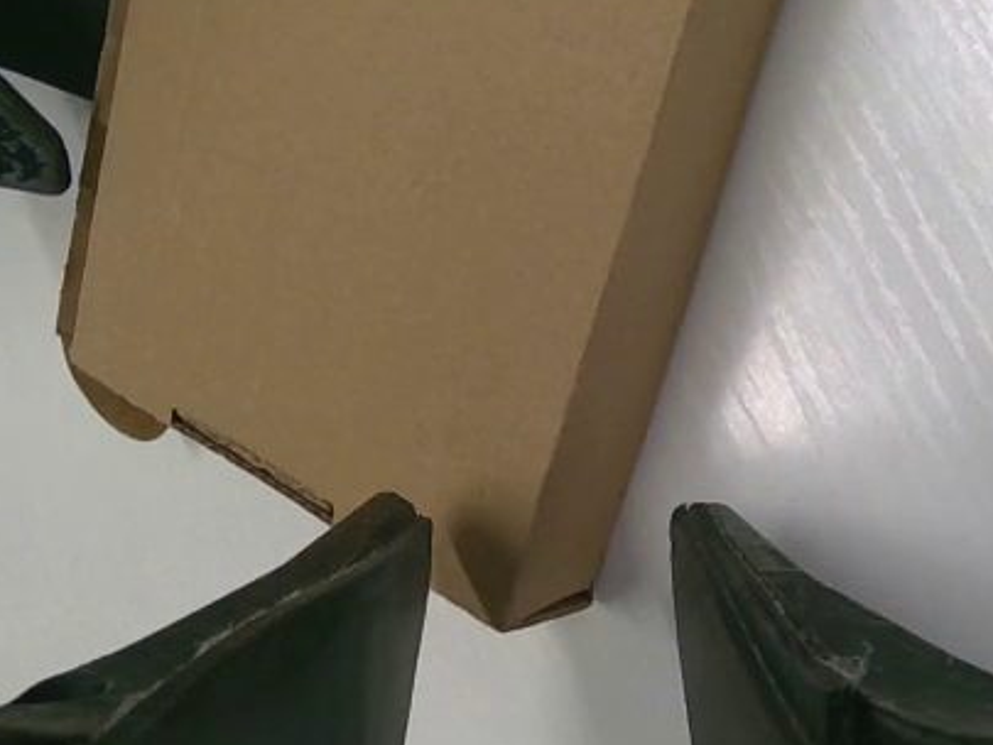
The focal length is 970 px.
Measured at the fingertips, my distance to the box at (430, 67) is 0.076 m.
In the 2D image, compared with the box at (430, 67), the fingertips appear lower.
